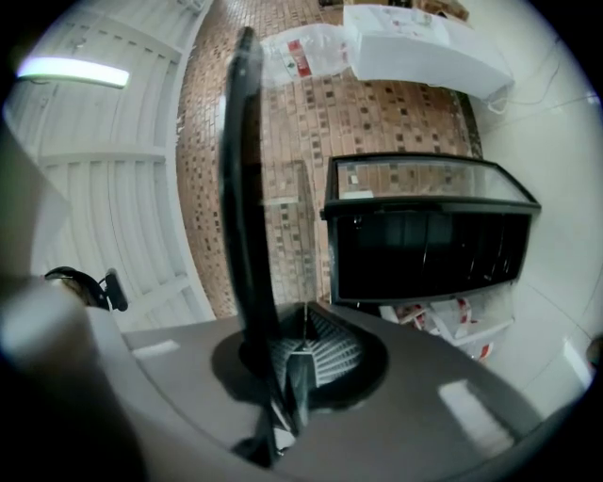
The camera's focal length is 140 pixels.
- the spot at (317, 250) minus the spot at (333, 201) depth: 50.0 centimeters
- deeper object, the spot at (228, 291) vs the spot at (303, 157): the spot at (228, 291)
- 3D distance between the spot at (398, 165) and the spot at (329, 198): 42.5 centimeters
- camera proximity the spot at (398, 165) vs the spot at (322, 212): the spot at (322, 212)
- Euclidean the spot at (228, 291)–the spot at (303, 157): 130.1 centimeters
- the spot at (329, 198) distance to camera: 40.1 centimeters
